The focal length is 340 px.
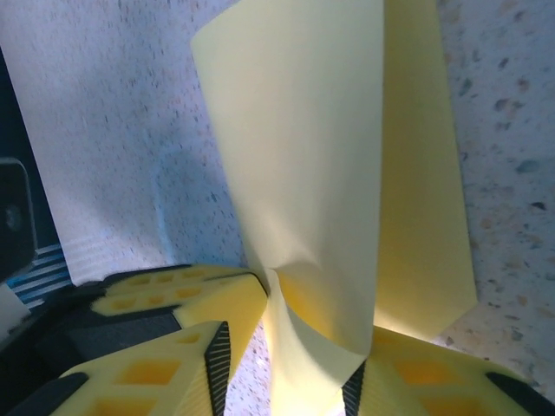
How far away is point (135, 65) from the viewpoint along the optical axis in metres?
0.184

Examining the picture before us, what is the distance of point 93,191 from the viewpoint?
0.322 meters

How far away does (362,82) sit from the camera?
0.285 feet

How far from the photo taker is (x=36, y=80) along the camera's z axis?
1.238ft

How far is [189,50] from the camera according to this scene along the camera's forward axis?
142mm

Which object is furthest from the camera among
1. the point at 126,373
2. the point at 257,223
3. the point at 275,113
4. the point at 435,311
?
the point at 257,223

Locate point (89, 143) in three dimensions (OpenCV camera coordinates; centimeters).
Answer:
(-16.2, -5.8, 28.8)

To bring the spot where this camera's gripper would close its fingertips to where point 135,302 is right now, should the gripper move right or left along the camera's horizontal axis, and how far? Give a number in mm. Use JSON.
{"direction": "left", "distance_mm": 54}

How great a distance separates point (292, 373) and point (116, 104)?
19.5cm

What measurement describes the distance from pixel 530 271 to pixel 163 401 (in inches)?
3.01

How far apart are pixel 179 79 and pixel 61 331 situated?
4.40 inches

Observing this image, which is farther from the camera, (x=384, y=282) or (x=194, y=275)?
(x=194, y=275)

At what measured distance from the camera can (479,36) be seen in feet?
0.220

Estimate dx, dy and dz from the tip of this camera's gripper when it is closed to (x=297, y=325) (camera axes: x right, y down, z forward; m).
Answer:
(0.005, 0.003, 0.020)

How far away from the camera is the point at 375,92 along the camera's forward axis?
85 mm

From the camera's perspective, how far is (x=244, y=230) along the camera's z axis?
14.7 centimetres

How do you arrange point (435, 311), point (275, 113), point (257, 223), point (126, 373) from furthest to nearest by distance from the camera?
point (257, 223) > point (275, 113) > point (435, 311) > point (126, 373)

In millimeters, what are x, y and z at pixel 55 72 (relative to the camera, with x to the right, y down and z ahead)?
(-205, -128, 309)

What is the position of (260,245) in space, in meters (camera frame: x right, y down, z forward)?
(-0.007, 0.014, 0.138)

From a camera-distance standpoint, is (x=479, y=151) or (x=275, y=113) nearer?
(x=479, y=151)

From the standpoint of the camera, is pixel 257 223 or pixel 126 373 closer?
pixel 126 373

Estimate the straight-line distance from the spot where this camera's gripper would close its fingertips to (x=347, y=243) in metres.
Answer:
0.033

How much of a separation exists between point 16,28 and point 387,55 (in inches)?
18.72

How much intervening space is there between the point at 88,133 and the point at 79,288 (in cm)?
17.9

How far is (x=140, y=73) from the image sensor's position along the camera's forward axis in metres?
0.182

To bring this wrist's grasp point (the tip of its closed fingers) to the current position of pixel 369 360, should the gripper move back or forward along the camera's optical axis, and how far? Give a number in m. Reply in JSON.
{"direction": "back", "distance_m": 0.027}

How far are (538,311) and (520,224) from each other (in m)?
0.020
